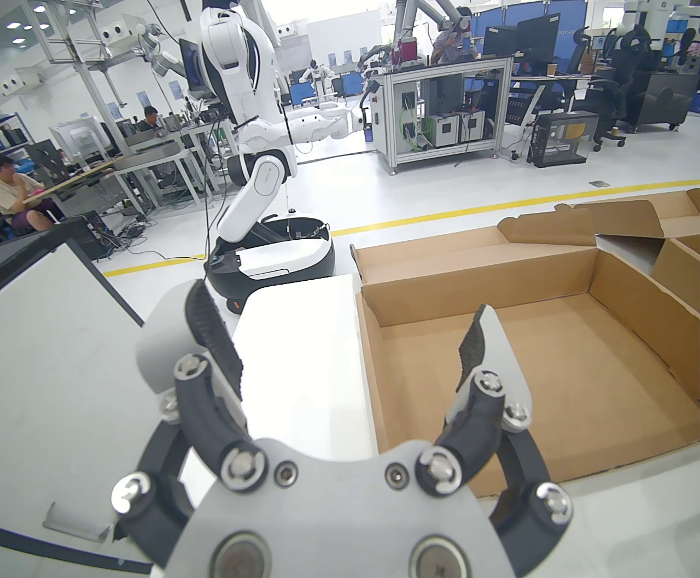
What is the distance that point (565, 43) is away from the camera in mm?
2268

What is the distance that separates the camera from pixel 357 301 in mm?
316

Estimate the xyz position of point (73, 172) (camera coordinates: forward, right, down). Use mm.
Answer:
(2756, -3054, -1371)

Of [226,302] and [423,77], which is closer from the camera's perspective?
[226,302]

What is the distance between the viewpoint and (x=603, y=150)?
2.52 meters

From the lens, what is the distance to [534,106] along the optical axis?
2.48 metres

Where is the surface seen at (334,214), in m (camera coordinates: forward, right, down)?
(2.355, -0.051, -0.696)

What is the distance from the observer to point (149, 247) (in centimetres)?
255.8

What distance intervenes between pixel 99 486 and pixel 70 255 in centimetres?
36.2

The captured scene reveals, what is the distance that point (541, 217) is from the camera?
1.385ft

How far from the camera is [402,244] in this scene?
56.2 cm

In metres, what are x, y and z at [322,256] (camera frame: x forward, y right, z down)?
(1.376, -0.095, -0.185)

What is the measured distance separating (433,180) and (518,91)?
141.6 cm

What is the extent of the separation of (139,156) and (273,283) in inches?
117.70

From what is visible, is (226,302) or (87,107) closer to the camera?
(226,302)

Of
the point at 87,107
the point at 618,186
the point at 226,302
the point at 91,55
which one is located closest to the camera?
the point at 226,302

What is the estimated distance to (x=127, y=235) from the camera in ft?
9.54

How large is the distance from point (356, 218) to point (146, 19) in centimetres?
395.4

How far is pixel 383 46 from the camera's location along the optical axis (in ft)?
10.38

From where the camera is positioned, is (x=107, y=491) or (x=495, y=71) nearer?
(x=107, y=491)

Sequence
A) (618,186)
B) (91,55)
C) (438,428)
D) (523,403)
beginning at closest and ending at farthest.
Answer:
(523,403) < (438,428) < (618,186) < (91,55)

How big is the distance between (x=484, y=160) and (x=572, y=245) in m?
3.01

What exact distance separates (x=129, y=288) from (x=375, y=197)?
7.425 feet
